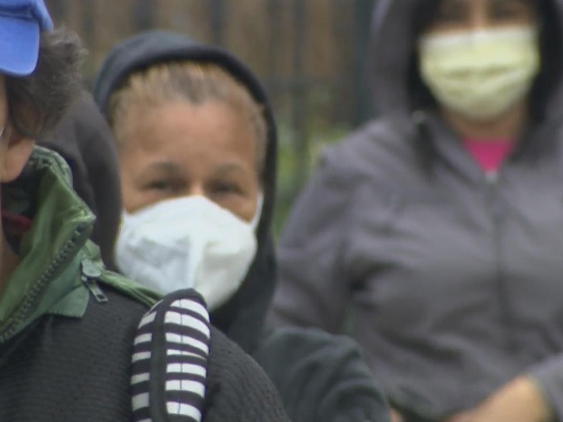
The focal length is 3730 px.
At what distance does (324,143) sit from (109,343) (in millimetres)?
11270

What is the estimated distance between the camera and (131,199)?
6.86 metres

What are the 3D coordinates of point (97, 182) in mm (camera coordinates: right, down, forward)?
(-306, -47, 6193)

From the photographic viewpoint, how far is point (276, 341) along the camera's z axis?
6.55 metres

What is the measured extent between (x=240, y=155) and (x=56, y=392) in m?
2.24

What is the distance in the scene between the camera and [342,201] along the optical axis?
8788 mm

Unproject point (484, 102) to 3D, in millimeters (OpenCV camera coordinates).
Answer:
(488, -260, 8965)

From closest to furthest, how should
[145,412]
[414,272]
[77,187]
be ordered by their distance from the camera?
[145,412] < [77,187] < [414,272]

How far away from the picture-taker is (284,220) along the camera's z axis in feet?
50.6

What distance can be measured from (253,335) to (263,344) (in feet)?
0.08

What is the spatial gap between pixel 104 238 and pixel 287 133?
11.5 meters

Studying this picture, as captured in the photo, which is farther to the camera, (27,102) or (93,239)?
(93,239)

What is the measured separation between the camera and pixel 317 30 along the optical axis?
21.2 meters

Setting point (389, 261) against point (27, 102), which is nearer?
point (27, 102)

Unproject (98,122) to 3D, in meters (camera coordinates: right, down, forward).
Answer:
(-0.31, -0.15, 6.33)

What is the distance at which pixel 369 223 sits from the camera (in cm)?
857

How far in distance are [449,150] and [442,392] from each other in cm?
71

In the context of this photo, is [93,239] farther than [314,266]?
No

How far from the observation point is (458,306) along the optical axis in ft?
27.2

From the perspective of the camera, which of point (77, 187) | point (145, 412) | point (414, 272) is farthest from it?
point (414, 272)

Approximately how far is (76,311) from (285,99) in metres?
13.4

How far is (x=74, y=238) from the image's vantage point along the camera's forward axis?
478cm

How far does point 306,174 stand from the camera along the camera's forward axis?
15.4m
